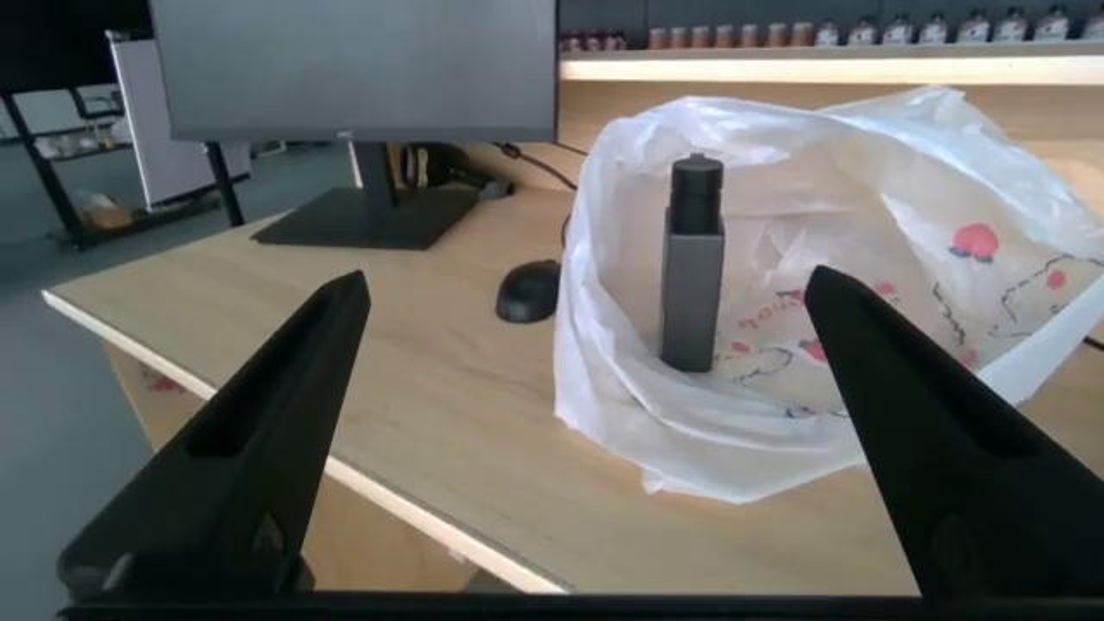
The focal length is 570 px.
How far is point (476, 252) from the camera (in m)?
0.60
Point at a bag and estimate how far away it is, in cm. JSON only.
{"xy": [759, 425], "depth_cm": 31.2}
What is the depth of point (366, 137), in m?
0.63
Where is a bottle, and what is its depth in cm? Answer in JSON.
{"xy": [692, 268], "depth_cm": 35.1}
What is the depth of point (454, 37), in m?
0.58
